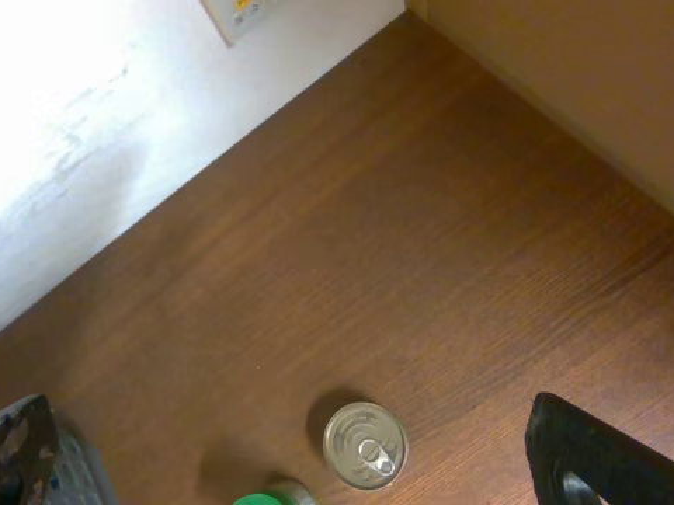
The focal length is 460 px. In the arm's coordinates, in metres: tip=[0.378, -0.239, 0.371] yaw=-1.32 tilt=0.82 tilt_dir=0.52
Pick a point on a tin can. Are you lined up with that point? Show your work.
Tin can: pixel (365, 441)
Where the gripper would land if lowered vertically: (405, 420)
Gap right in the picture ≈ -0.036 m
Gap up in the picture ≈ -0.018 m
Picture right, in the arm's axes = (cos(yaw), sin(yaw)) = (cos(-1.32), sin(-1.32)) = (0.248, -0.969)
Picture up, in the arm's axes = (-sin(yaw), cos(yaw)) = (0.969, 0.248)
Move = gap right · picture right + gap up · picture up = -0.036 · (0.248, -0.969) + (-0.018) · (0.969, 0.248) = (-0.026, 0.030) m
Target = tip + move = (0.378, -0.239) + (-0.026, 0.030) = (0.352, -0.209) m
Length of the move = √((-0.026)² + 0.030²) = 0.040 m
Lined up (within 0.02 m)? 0.040 ≥ 0.02, so no
